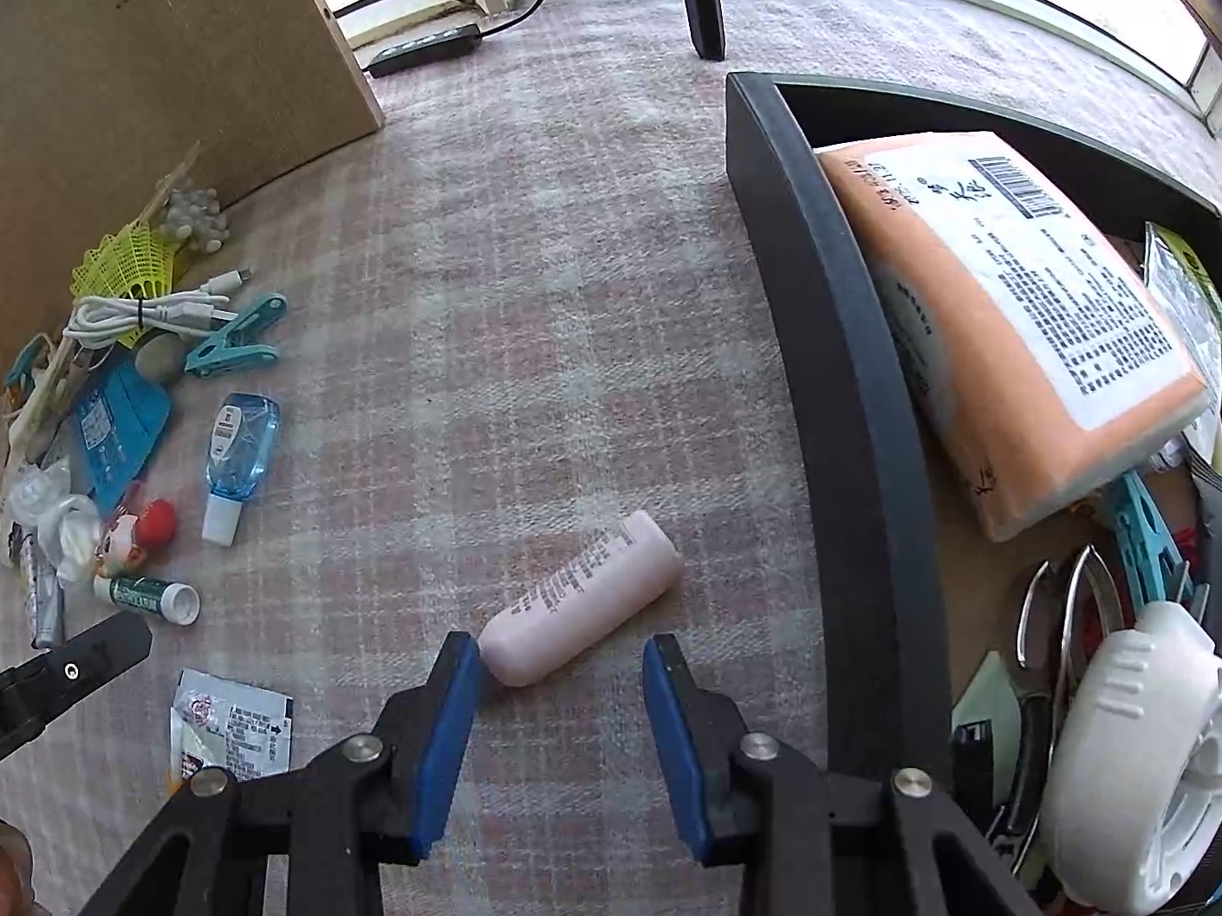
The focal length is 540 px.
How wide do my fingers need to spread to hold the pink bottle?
1.9 cm
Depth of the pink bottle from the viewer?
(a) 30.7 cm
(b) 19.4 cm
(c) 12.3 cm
(c) 12.3 cm
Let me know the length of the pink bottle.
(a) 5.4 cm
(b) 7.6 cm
(a) 5.4 cm
